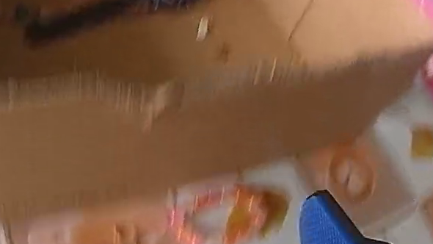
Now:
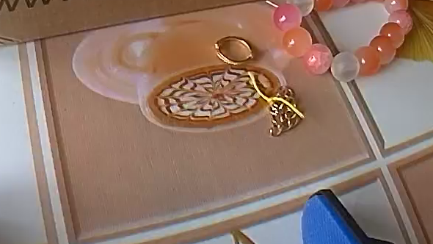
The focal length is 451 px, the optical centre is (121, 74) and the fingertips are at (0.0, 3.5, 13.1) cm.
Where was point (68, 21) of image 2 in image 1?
[25, 214]
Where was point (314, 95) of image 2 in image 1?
out of view
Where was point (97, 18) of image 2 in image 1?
[43, 212]
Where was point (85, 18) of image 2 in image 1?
[36, 213]
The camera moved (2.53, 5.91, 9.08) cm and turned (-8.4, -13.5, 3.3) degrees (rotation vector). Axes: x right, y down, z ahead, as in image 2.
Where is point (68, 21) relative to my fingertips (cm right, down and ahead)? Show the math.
Match in image 1: (25, 214)
Lens distortion: too large to triangulate
Estimated depth ≈ 14.3 cm
Right of the camera = (x - centre x) · depth / focal length = (68 - 121) · 14.3 / 451 = -1.7 cm
Down from the camera = (y - centre y) · depth / focal length = (21 - 74) · 14.3 / 451 = -1.7 cm
Offset = (right, down, depth) - fingertips = (-1.7, -1.7, 14.3) - (0.0, 3.5, 13.1) = (-1.7, -5.2, 1.2) cm
Between the fingers? no
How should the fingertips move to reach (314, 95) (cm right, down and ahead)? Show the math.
Match in image 1: out of view, so can't triangulate
Estimated depth ≈ 13.6 cm
Right of the camera ≈ 6.2 cm
Down from the camera ≈ 0.7 cm
Offset = (right, down, depth) - fingertips = (6.2, 0.7, 13.6) - (0.0, 3.5, 13.1) = (6.2, -2.8, 0.5) cm
Between the fingers? no
